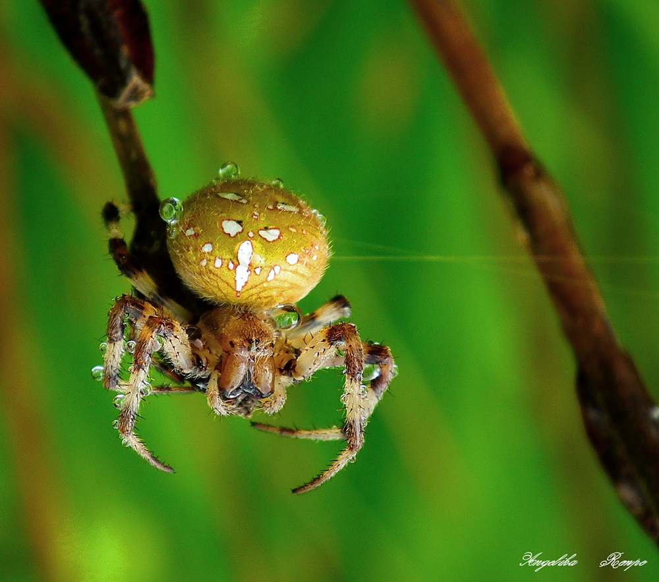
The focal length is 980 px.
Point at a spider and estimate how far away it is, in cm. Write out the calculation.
Position in the image: (239, 314)
Edge pixels: (105, 208), (368, 417)
Apparent size = sqrt((368 - 105)^2 + (417 - 208)^2) = 336 px
True size: about 2.3 cm
Distance = focal length * true size / apparent size = 980 * 2.3 / 336 = 6.7 cm
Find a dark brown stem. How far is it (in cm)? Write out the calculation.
Position in the image: (142, 202)
Edge pixels: (110, 99), (167, 295)
Apparent size = sqrt((167 - 110)^2 + (295 - 99)^2) = 204 px
True size: about 1.3 cm
Distance = focal length * true size / apparent size = 980 * 1.3 / 204 = 6.2 cm
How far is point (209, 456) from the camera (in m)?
0.095
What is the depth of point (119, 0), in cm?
5.5
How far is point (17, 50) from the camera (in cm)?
9.3
